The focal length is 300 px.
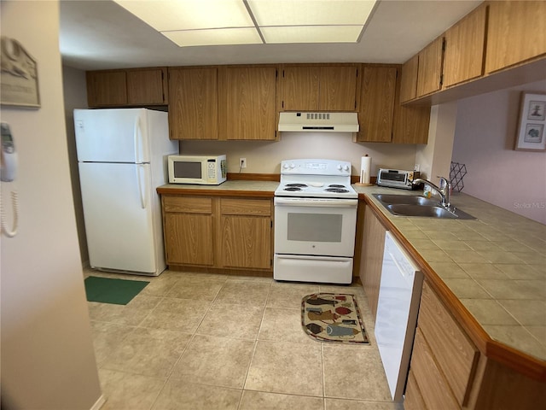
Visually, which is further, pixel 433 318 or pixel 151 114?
pixel 151 114

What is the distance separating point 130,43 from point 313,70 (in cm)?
162

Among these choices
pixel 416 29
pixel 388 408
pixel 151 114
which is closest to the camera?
pixel 388 408

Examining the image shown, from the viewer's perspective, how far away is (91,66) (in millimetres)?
2984

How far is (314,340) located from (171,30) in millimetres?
2386

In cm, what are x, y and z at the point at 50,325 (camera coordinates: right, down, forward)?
(-95, 51, 127)

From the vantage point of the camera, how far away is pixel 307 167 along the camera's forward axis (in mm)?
3258

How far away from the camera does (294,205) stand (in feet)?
9.03

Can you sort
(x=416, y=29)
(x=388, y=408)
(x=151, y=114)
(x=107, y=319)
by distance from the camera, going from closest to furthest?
1. (x=388, y=408)
2. (x=416, y=29)
3. (x=107, y=319)
4. (x=151, y=114)

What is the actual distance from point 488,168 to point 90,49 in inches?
161

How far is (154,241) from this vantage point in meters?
2.98

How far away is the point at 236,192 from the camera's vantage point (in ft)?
9.41

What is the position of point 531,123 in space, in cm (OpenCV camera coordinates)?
(277, -87, 317)

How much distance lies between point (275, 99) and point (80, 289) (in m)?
2.34

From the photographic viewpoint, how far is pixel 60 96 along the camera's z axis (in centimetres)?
128

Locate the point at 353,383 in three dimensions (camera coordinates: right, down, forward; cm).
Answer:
(48, 106, 176)

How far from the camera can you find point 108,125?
8.98 feet

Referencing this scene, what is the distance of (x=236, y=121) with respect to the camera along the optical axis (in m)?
3.07

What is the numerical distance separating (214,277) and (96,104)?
227cm

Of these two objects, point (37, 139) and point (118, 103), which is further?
point (118, 103)

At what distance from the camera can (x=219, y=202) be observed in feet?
9.62

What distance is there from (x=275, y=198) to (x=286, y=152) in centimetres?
80

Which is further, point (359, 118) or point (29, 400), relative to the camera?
point (359, 118)
